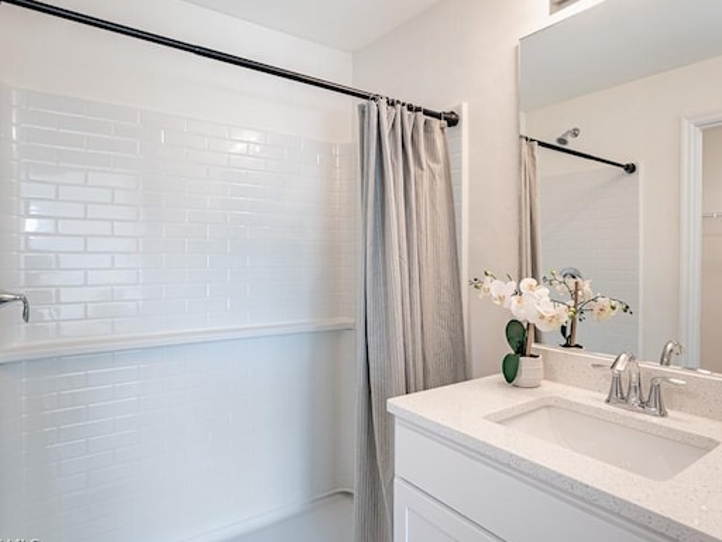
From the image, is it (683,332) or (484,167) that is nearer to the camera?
(683,332)

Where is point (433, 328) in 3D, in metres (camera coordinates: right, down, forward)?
(0.28, 0.22, 1.67)

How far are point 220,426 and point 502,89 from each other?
6.19ft

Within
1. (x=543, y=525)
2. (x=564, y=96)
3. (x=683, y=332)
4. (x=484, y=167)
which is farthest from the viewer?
(x=484, y=167)

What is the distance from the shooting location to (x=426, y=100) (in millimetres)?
1905

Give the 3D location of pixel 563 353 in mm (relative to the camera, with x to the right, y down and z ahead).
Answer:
(671, 272, 1394)

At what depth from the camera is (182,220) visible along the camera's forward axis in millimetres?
1960

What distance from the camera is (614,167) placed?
4.26 feet

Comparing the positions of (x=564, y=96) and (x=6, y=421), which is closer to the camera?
(x=564, y=96)

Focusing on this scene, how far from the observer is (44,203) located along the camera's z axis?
5.57 feet

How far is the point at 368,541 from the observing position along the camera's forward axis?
5.26 ft

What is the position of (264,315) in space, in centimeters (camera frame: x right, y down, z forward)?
(-46, 22, 217)

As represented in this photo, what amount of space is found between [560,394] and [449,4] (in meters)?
1.59

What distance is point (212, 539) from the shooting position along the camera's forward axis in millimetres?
2018

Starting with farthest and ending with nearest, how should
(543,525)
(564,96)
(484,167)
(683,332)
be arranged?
1. (484,167)
2. (564,96)
3. (683,332)
4. (543,525)

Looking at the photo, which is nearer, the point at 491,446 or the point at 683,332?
the point at 491,446

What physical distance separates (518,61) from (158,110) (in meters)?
1.47

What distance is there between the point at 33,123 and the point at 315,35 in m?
1.28

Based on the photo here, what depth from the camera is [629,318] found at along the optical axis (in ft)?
4.08

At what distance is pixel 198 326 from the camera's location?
2012 millimetres

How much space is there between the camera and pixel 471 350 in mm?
1723

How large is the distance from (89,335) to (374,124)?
1369 millimetres

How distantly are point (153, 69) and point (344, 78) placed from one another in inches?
37.9
